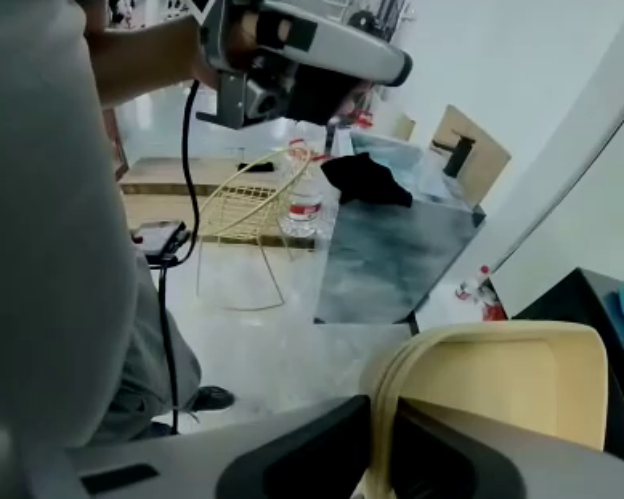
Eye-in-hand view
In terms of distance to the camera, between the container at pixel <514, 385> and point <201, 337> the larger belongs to point <201, 337>.
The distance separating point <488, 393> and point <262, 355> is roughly 116 cm.
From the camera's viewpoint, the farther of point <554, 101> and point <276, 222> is point <276, 222>.
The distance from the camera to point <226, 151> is 190 cm.
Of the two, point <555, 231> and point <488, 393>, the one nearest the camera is point <488, 393>.
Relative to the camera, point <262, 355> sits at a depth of 113 cm.
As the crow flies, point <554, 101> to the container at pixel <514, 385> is 87 cm.
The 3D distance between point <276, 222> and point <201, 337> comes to 78 cm.
